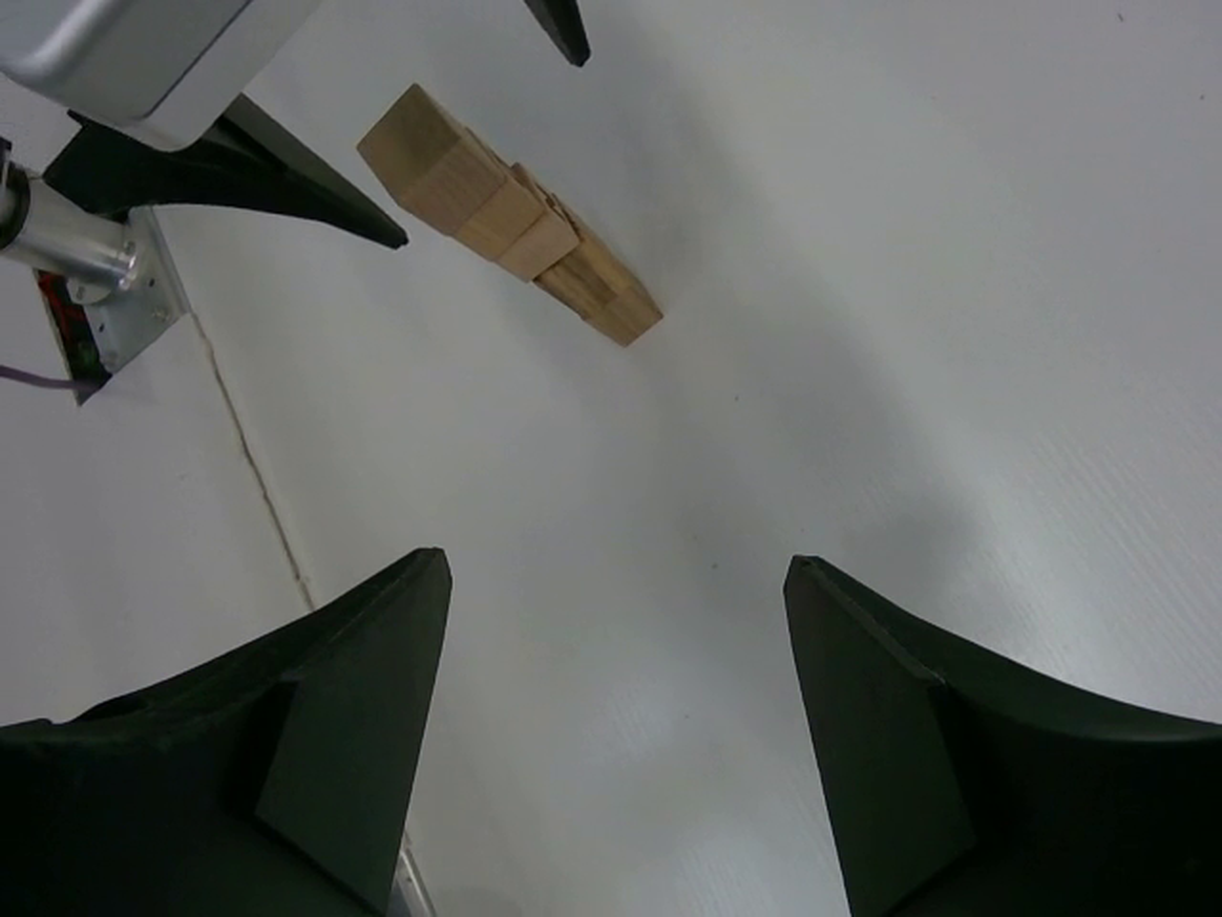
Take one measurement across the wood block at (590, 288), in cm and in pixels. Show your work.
Actual span: about 3.2 cm
Opposite edges: (573, 308), (617, 259)
Span in the image = sqrt((617 - 573)^2 + (308 - 259)^2) = 66 px
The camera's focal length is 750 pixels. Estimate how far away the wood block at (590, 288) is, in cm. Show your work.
Depth = focal length * actual span / span in the image = 750 * 3.2 / 66 = 36.4 cm
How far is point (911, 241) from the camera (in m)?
0.384
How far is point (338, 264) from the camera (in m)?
0.512
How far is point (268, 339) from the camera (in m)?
0.528
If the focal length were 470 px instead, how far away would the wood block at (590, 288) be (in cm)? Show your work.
Depth = focal length * actual span / span in the image = 470 * 3.2 / 66 = 22.8 cm
